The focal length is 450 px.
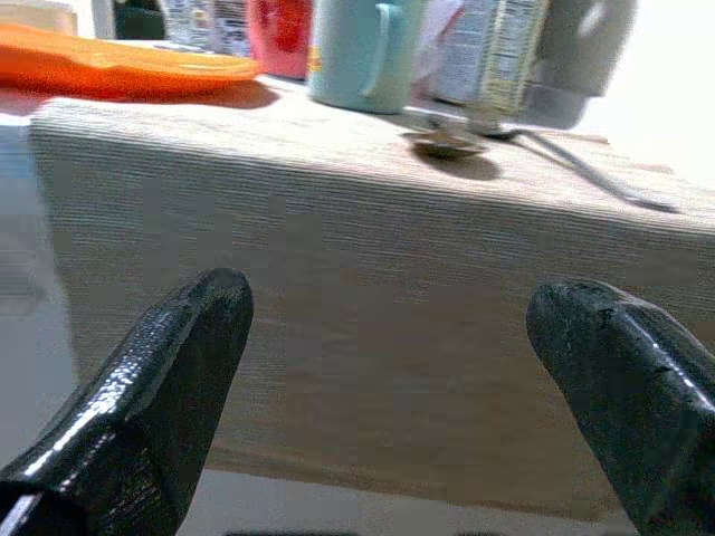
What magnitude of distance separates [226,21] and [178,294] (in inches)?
21.99

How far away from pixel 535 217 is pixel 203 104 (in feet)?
0.59

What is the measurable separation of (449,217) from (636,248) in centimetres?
7.7

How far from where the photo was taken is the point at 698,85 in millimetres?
317

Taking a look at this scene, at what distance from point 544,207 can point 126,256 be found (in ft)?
0.56

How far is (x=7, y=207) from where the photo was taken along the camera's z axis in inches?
7.06

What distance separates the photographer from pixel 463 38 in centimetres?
46.9

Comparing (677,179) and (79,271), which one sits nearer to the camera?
(79,271)

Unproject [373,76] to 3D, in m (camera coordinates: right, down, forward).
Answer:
(0.012, -0.131, 0.312)

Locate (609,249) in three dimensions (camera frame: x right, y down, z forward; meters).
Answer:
(0.101, -0.006, 0.179)

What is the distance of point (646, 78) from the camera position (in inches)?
14.80

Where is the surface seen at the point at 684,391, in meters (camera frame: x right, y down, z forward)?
(0.045, 0.017, 0.061)

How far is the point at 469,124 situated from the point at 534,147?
2.41 inches

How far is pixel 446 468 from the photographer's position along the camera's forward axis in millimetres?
247

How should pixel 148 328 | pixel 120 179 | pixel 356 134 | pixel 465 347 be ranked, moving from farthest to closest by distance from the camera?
pixel 356 134 → pixel 465 347 → pixel 120 179 → pixel 148 328

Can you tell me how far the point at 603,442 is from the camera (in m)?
0.08

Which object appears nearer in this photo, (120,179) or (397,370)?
(120,179)

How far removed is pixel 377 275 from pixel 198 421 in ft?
0.40

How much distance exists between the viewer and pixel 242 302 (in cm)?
9.5

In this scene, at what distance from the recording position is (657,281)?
185 mm

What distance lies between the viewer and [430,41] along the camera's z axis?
46.1cm

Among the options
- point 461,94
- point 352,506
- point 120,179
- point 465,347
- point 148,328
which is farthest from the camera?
point 461,94
